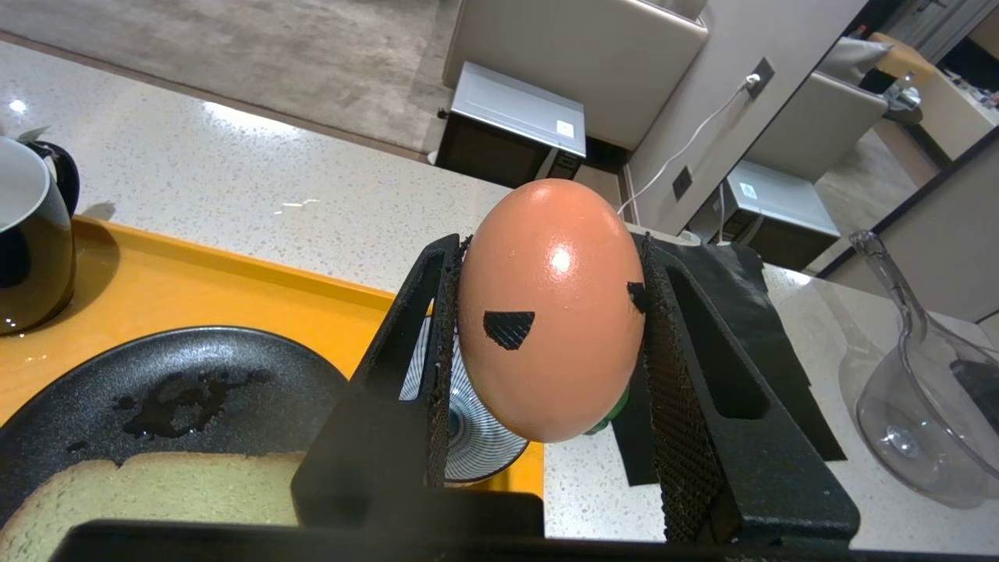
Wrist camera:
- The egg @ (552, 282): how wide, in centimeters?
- 3.8 centimeters
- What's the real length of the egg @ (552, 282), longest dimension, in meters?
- 0.057 meters
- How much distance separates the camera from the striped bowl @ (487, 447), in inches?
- 12.5 inches
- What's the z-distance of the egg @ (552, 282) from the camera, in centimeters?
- 9.5 centimeters
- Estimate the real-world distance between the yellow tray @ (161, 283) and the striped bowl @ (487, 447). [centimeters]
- 26.5 centimeters
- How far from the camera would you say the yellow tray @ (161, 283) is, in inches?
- 14.3 inches
